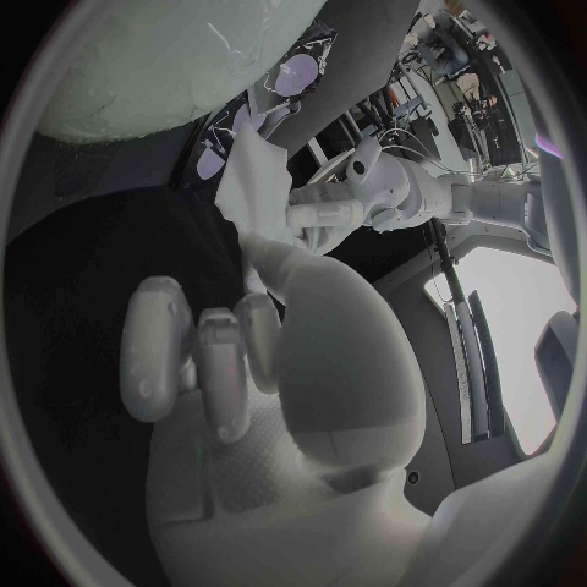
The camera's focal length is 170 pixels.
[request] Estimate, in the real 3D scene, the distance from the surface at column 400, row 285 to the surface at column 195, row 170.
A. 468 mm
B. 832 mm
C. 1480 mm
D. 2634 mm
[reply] D. 2634 mm
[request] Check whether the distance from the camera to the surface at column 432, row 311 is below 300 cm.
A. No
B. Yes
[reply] B. Yes
